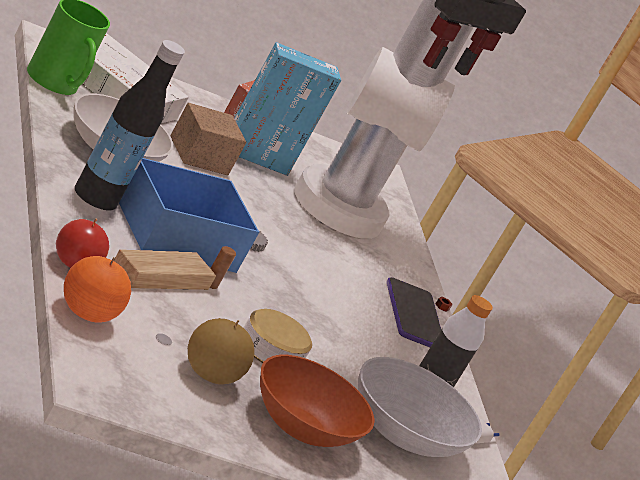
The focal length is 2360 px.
* **range to the bowl at (313, 402) (feet):** 9
* **range to the box at (284, 107) (feet):** 11
* **range to the cylinder at (222, 265) (feet):** 10
* **range to pixel (31, 216) (feet):** 10
* **range to pixel (110, 289) (feet):** 9
* **range to pixel (548, 293) (feet):** 17
* **measured depth of pixel (23, 53) (feet):** 11
